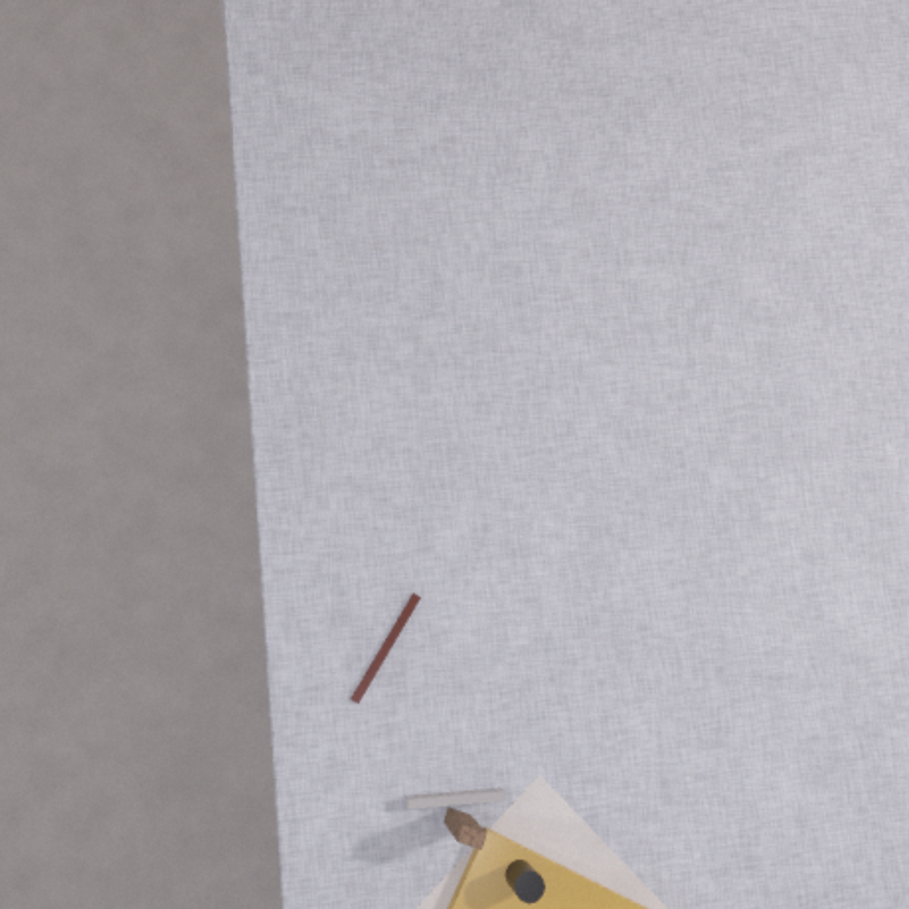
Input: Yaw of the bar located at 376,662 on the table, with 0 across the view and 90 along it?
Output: 60 deg
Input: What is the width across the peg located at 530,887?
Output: 1.1 inches
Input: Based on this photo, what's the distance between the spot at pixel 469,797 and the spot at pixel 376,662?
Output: 5.9 inches
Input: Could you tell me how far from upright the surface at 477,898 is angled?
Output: 90 deg
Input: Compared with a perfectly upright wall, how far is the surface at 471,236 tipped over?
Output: 90 deg
